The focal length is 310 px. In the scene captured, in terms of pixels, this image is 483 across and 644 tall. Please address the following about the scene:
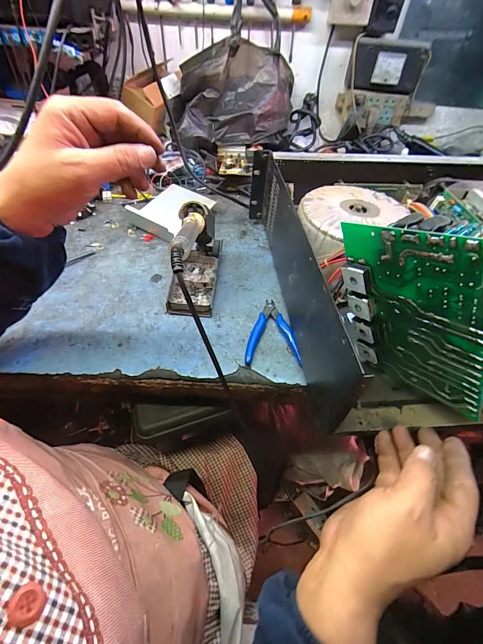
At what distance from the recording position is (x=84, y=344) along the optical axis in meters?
0.427

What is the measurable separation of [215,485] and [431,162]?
0.714 m

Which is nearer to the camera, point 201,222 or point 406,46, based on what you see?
point 201,222

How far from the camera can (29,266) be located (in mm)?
295

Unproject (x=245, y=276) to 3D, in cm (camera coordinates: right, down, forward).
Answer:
(0.7, -8.1, 54.5)

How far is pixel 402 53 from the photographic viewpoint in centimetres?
73.0

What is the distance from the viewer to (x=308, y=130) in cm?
82.8

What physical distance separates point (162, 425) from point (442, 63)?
1.081 metres

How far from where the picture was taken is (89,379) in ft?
1.324

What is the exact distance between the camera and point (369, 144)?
793 millimetres

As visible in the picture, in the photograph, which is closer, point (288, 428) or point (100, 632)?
point (100, 632)

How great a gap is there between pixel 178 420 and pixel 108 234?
39.3 centimetres

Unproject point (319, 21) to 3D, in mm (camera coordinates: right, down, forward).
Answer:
(191, -735, 757)

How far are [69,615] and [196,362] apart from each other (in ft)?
0.891

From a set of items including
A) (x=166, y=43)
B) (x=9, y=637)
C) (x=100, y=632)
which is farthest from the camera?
(x=166, y=43)

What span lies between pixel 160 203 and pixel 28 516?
2.160 ft

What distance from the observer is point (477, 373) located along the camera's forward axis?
0.900 ft

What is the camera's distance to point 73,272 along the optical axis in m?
0.531

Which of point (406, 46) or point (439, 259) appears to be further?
point (406, 46)

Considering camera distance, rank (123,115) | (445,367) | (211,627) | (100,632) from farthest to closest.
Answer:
(211,627)
(445,367)
(123,115)
(100,632)

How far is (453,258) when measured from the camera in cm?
22.9

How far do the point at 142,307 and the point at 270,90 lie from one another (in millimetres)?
643

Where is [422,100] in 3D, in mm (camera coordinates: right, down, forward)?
(500, -613, 854)
